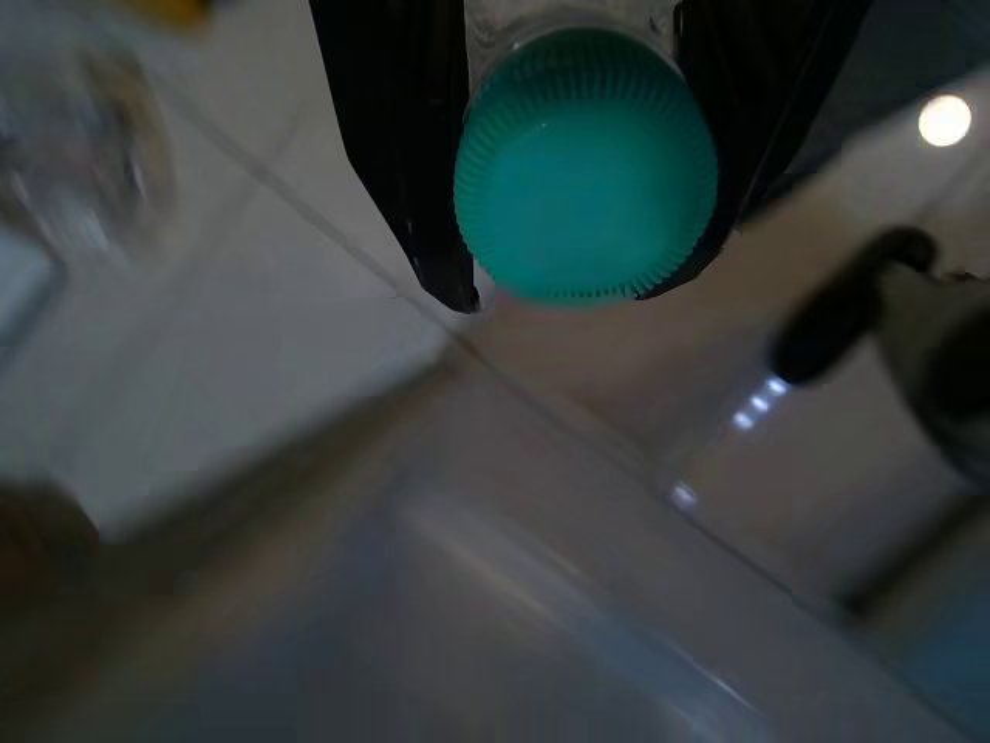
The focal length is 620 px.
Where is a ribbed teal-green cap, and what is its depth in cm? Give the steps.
Position in the image: (585, 181)
Edge pixels: (457, 166), (716, 166)
Span in the image = 716 - 457 = 259 px
Actual span ≈ 2.9 cm
Distance from the camera = focal length · actual span / span in the image = 620 · 2.9 / 259 = 6.9 cm
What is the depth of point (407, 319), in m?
0.66
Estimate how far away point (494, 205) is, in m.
0.07
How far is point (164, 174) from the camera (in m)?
0.63
